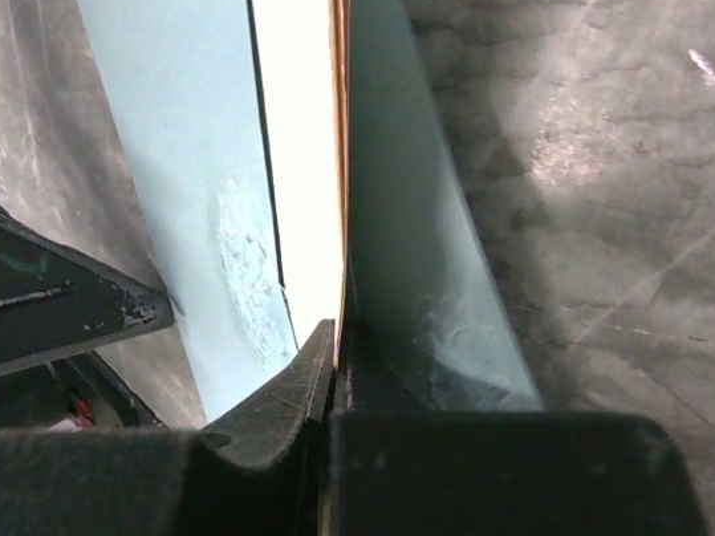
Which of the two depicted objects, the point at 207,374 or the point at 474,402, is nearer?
the point at 474,402

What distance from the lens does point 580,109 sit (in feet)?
0.292

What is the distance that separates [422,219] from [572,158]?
35 mm

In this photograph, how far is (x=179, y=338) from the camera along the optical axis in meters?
0.254

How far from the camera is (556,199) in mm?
98

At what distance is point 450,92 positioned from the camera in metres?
0.104

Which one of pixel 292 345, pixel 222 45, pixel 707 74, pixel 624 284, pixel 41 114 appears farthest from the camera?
pixel 41 114

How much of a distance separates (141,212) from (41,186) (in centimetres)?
11.6

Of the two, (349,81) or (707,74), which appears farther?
(349,81)

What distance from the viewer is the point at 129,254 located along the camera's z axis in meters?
0.255

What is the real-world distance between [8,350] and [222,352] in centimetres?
7.4

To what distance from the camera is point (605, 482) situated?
0.103 feet

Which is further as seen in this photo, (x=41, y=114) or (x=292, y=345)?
(x=41, y=114)

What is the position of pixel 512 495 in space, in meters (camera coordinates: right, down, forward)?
(0.008, 0.012, 0.031)

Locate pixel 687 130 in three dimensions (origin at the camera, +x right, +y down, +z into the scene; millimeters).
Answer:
(47, -19, 80)

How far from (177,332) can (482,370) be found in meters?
0.165

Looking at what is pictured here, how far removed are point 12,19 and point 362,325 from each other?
8.42 inches

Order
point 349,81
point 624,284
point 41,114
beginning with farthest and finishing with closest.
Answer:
point 41,114, point 349,81, point 624,284

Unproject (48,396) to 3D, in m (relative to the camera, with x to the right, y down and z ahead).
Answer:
(-0.205, 0.085, 0.385)

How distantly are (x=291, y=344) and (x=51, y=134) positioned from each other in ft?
0.554

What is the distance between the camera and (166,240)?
0.219m

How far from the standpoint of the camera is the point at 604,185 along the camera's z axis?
9.1 cm

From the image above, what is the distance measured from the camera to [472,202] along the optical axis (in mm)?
111
